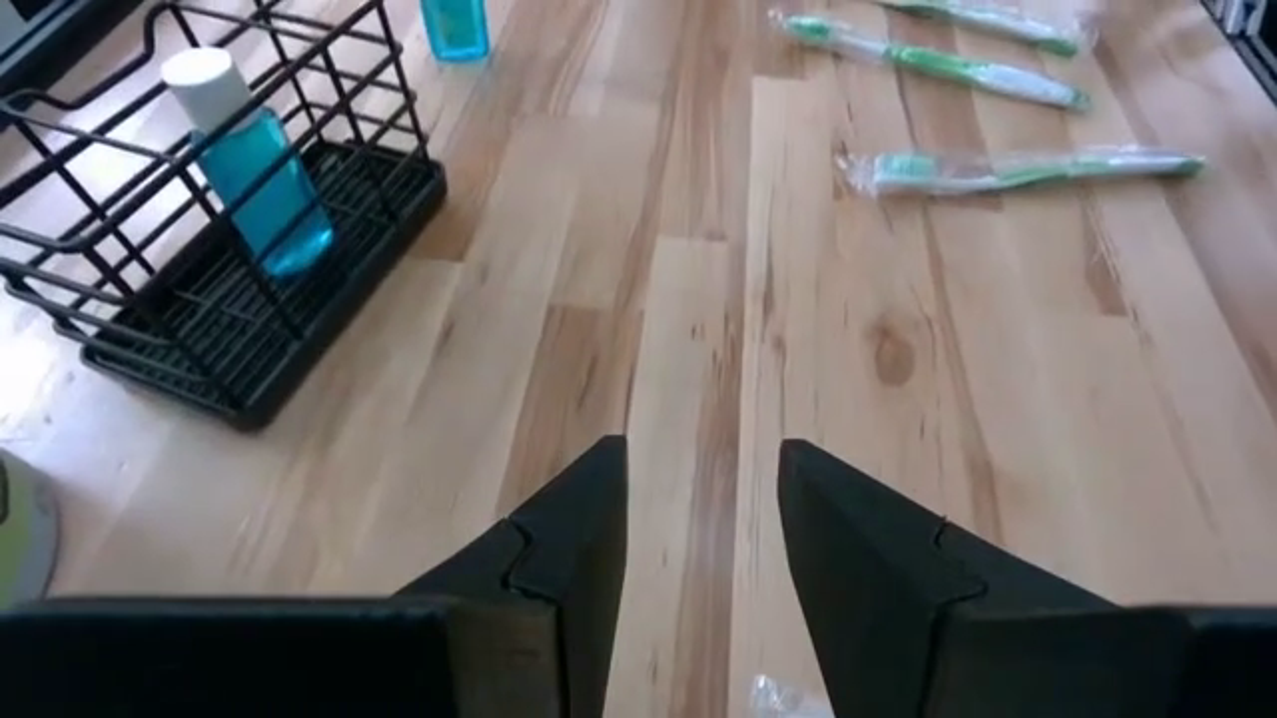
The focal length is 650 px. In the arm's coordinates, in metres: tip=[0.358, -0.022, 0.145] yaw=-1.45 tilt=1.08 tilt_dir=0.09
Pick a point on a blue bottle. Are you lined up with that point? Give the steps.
Blue bottle: at (250, 168)
Going straight down, the gripper lands at: (655, 688)
Error right in the picture: about -0.152 m
Error up in the picture: about 0.150 m
Picture right, in the arm's axes = (cos(yaw), sin(yaw)) = (cos(-1.45), sin(-1.45)) = (0.121, -0.993)
Picture up, in the arm's axes = (-sin(yaw), cos(yaw)) = (0.993, 0.121)
Move = error right * picture right + error up * picture up = -0.152 * (0.121, -0.993) + 0.150 * (0.993, 0.121) = (0.131, 0.169) m
New position = tip + move = (0.358, -0.022) + (0.131, 0.169) = (0.489, 0.147) m
Length of the move = sqrt(0.131^2 + 0.169^2) = 0.214 m
Lined up (within 0.02 m)? 0.214 >= 0.02, so no
